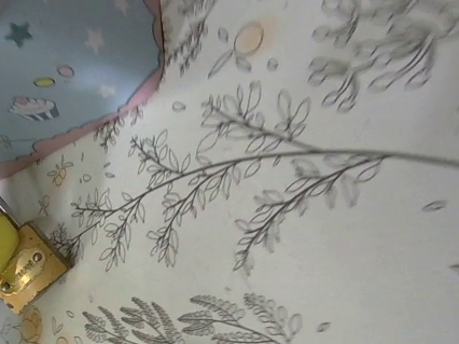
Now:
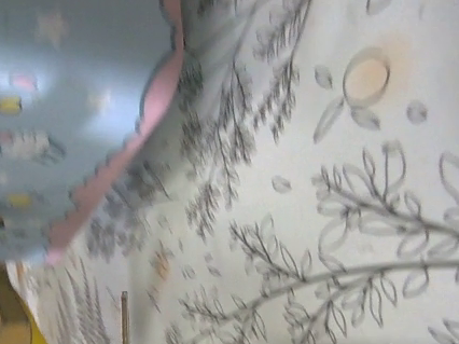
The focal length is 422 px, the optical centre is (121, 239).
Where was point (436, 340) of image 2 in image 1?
[257, 203]
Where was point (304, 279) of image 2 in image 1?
[182, 174]
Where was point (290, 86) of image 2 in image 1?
[199, 38]
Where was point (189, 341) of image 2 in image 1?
[73, 236]
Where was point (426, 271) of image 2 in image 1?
[259, 160]
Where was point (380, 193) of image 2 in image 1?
[243, 113]
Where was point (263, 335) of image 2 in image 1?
[142, 219]
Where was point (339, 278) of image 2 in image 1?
[207, 170]
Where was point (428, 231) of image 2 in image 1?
[265, 136]
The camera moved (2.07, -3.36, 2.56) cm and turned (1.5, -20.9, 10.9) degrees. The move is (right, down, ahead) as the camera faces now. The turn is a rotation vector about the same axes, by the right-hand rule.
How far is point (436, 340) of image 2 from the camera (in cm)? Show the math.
Match in image 1: (257, 203)
Lens distortion: too large to triangulate
Depth by eye ≈ 6.7 cm
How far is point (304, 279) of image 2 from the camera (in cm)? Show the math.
Match in image 1: (182, 174)
Lens distortion: small
With the camera's turn undone = (182, 174) rotated by (-1.5, 20.9, -10.9) degrees = (339, 150)
Shift in y = 150 − 279 = -129 px
Pixels from centre = 150 − 239 = -89 px
Depth = (focal length × move down − pixels from centre × move ahead) / shift = (422 × (-3.36) − (-89) × 2.56) / (-129) = (-1417.92 − (-227.84)) / (-129) = -1190.08 / (-129) = 9.2 cm
